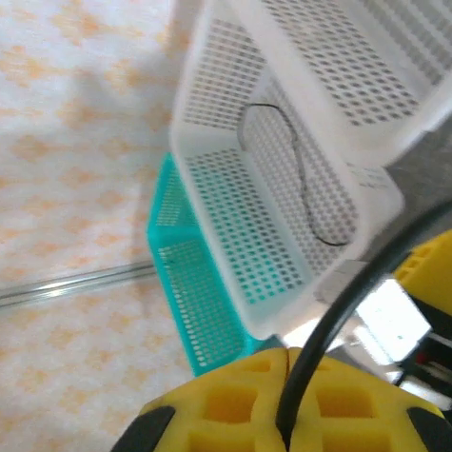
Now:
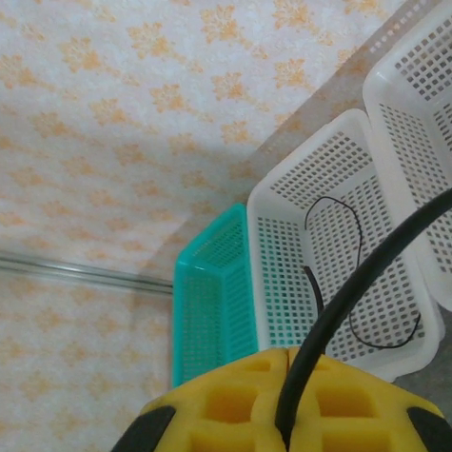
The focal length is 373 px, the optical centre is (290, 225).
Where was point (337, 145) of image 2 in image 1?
[223, 38]
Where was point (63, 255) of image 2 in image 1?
[46, 274]
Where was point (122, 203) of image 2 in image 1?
[62, 201]
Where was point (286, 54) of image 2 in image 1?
out of view
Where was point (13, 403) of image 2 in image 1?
[59, 420]
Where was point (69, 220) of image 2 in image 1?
[25, 239]
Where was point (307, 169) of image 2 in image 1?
[210, 83]
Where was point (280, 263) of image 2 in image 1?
[226, 196]
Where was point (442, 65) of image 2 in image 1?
out of view
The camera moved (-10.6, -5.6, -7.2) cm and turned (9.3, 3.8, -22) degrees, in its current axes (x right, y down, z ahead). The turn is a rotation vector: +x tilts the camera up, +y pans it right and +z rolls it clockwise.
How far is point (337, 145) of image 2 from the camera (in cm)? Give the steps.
Same point in image 1: (223, 38)
Lens distortion: small
With the camera's turn undone = (223, 38) rotated by (-9.3, -3.8, 22) degrees = (263, 91)
Disparity in x = 263 - 337 = -74 px
Pixels from centre = 263 - 290 = -27 px
Depth = (focal length × move right - pixels from centre × move ahead) / disparity = (373 × (-10.6) - (-27) × (-7.2)) / (-74) = (-3953.8 - 194.4) / (-74) = -4148.2 / (-74) = 56.1 cm
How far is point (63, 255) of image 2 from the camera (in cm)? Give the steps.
Same point in image 1: (46, 274)
Lens distortion: small
With the camera's turn undone = (46, 274) rotated by (-9.3, -3.8, 22) degrees = (-7, 232)
Disparity in x = -7 - 63 = -70 px
Pixels from centre = -7 - 290 = -297 px
Depth = (focal length × move right - pixels from centre × move ahead) / disparity = (373 × (-10.6) - (-297) × (-7.2)) / (-70) = (-3953.8 - 2138.4) / (-70) = -6092.2 / (-70) = 87.0 cm
